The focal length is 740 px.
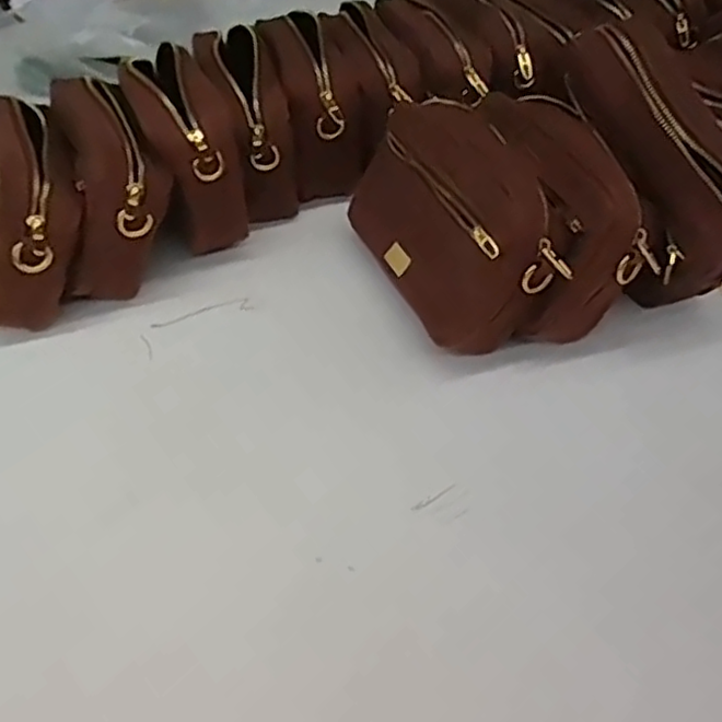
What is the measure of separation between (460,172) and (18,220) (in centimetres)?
30.0

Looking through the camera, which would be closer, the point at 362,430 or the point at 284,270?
the point at 362,430

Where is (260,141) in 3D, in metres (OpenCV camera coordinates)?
(-0.080, -0.176, 0.586)

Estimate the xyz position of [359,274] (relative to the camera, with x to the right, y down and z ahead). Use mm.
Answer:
(-1, -68, 573)

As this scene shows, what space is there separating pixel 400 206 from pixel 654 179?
0.180 m

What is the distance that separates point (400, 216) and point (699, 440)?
10.00 inches

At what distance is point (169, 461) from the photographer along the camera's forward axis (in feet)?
1.638

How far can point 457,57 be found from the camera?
0.627 meters

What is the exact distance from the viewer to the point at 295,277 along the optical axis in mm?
585

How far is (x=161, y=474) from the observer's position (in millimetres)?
493

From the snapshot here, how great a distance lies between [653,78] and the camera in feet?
1.498

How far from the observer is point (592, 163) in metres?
0.452

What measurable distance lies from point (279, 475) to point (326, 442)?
0.036m

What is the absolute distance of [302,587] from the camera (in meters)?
0.439

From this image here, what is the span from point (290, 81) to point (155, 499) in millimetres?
343

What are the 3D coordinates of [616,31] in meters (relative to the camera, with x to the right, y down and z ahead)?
(0.173, -0.222, 0.469)

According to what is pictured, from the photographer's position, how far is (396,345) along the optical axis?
1.734 feet

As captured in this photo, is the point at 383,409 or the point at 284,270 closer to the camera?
the point at 383,409

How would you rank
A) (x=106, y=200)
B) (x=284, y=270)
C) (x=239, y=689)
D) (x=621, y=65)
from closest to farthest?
(x=239, y=689)
(x=621, y=65)
(x=106, y=200)
(x=284, y=270)

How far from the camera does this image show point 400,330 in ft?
1.756

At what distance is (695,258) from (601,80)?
0.131 meters

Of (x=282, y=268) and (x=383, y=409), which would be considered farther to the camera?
(x=282, y=268)

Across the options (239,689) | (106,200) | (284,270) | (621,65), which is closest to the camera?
(239,689)
